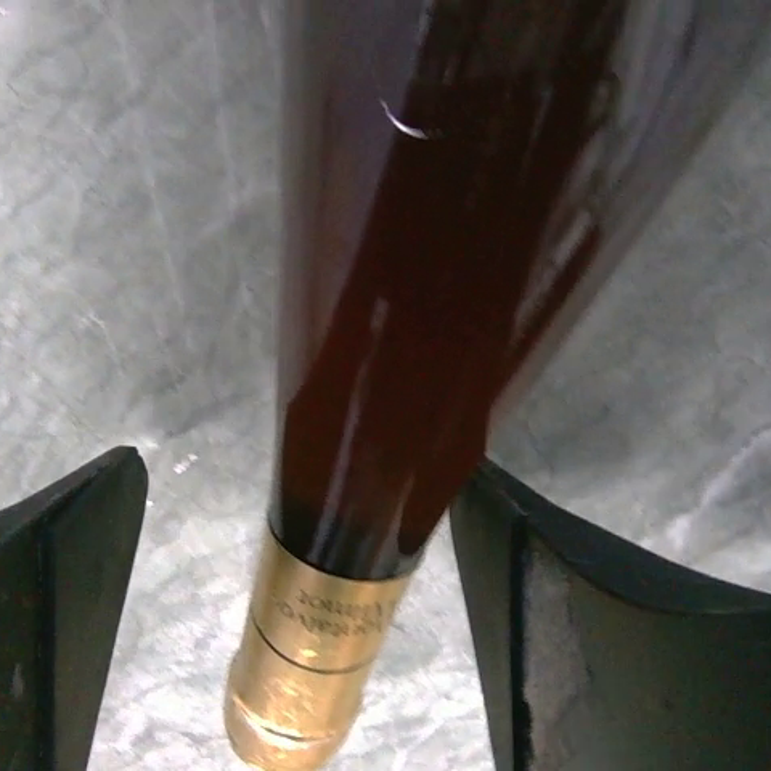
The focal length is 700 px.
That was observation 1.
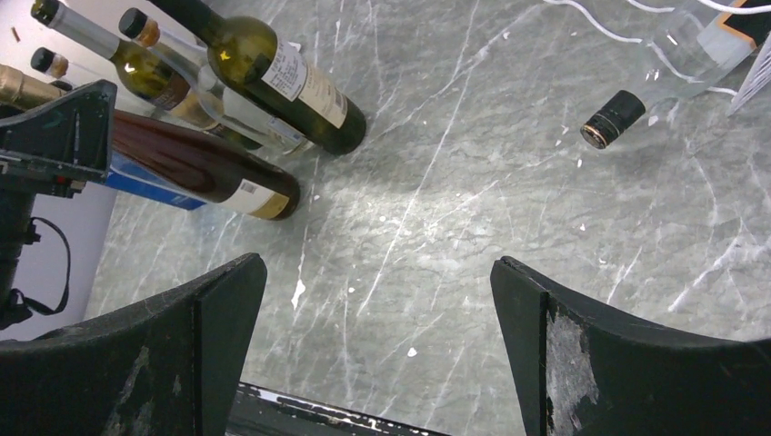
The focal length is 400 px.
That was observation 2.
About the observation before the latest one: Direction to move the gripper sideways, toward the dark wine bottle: right.
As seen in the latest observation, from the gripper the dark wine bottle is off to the left.
